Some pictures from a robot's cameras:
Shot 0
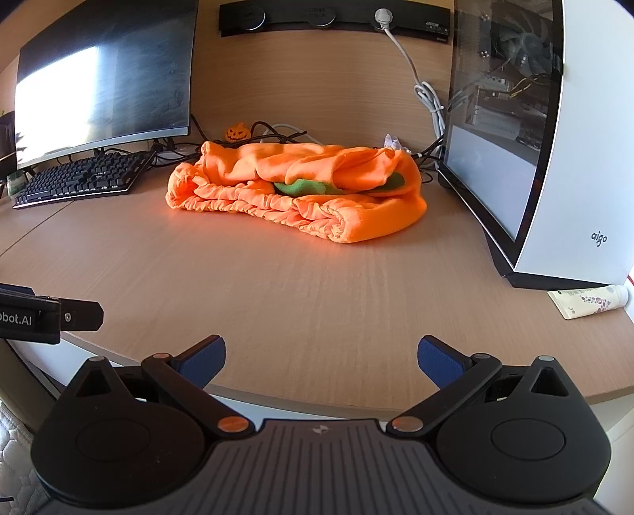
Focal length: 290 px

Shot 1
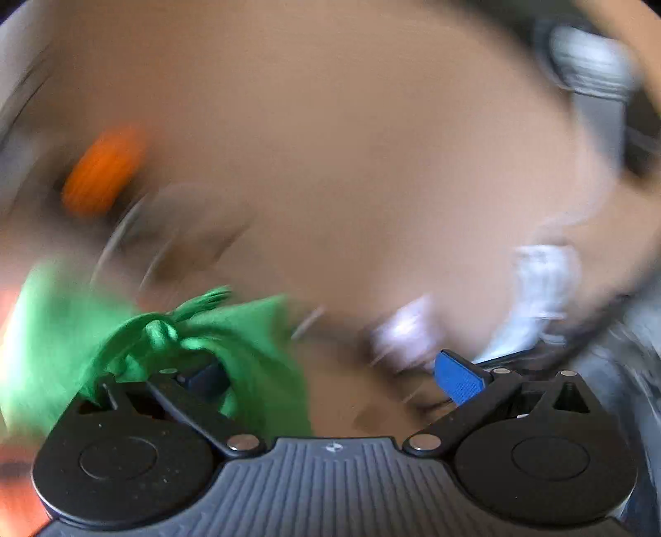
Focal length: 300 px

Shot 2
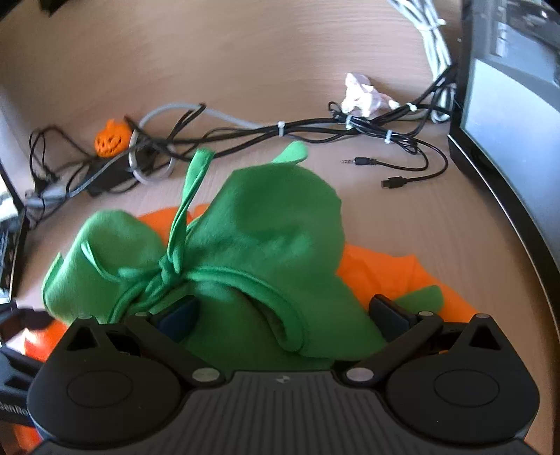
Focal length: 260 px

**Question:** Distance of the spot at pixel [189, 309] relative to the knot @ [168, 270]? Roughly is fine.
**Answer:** 3 cm

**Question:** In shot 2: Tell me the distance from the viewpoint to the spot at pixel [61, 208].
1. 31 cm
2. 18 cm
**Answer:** 1. 31 cm

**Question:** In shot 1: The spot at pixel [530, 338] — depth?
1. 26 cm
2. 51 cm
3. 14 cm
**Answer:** 1. 26 cm

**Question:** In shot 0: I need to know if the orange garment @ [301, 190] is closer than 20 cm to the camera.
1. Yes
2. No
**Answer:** 2. No

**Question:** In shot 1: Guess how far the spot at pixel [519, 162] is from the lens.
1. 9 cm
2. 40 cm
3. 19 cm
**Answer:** 3. 19 cm

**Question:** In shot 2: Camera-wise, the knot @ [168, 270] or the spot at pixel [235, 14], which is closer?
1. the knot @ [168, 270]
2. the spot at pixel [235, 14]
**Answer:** 1. the knot @ [168, 270]

